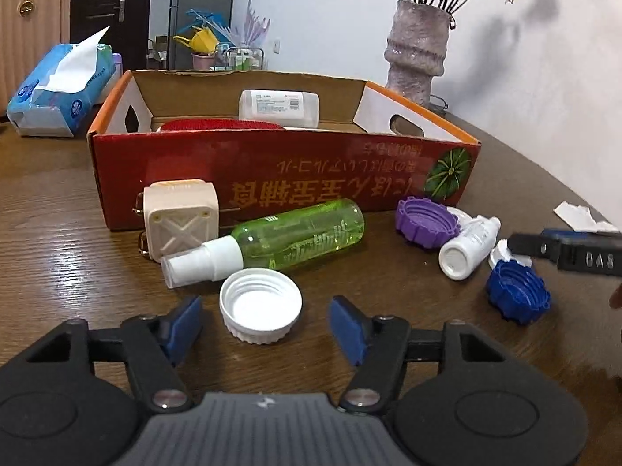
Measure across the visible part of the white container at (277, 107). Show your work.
Actual size ≈ 8.7 cm
Edges: (239, 106), (319, 111)
Size in pixels = sqrt((319 - 239)^2 + (111 - 106)^2) = 80 px
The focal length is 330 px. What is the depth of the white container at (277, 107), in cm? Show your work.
Distance = focal length * actual size / size in pixels = 330 * 8.7 / 80 = 35.9 cm
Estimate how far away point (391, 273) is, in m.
0.21
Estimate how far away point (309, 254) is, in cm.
19.5
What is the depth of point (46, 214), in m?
0.21
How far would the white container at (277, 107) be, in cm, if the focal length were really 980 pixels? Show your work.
Distance = focal length * actual size / size in pixels = 980 * 8.7 / 80 = 106.6 cm
